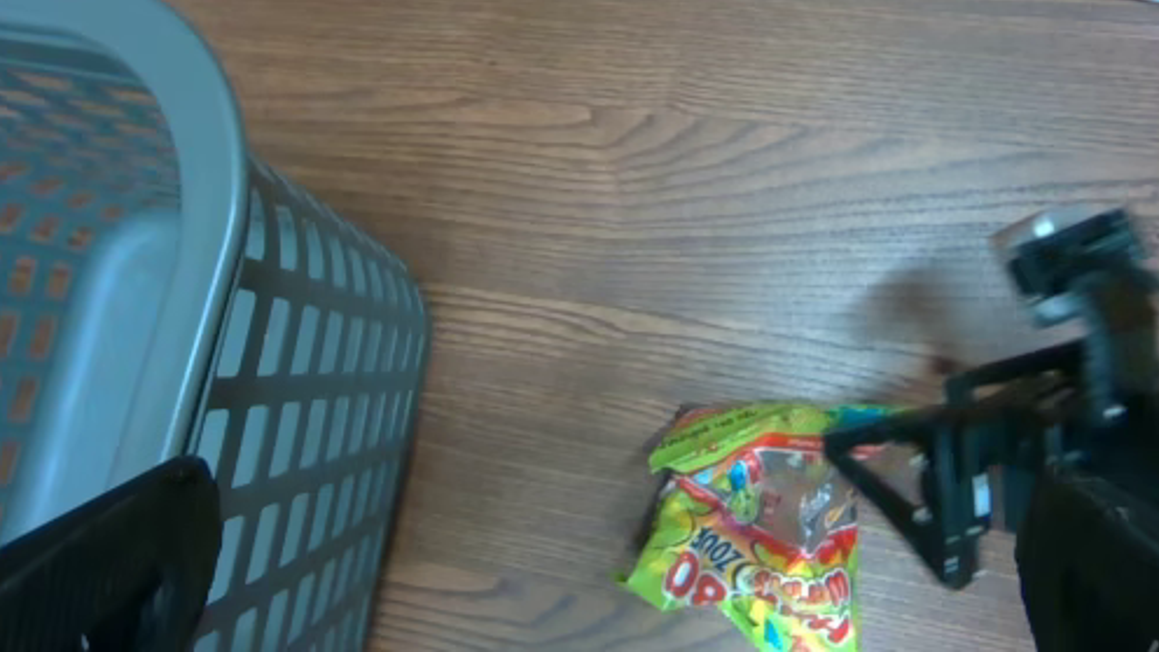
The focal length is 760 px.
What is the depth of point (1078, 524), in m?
0.07
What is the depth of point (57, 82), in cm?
28.9
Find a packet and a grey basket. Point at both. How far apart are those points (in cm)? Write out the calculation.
Packet: at (748, 555), depth ≈ 38.6 cm
Grey basket: at (129, 309), depth ≈ 49.0 cm
Gap across the image ≈ 40.0 cm
Depth gap = 49.0 - 38.6 = 10.4 cm
Distance = sqrt(gap across the image^2 + depth gap^2) = sqrt(40.0^2 + 10.4^2) = 41.3 cm
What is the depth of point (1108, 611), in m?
0.07
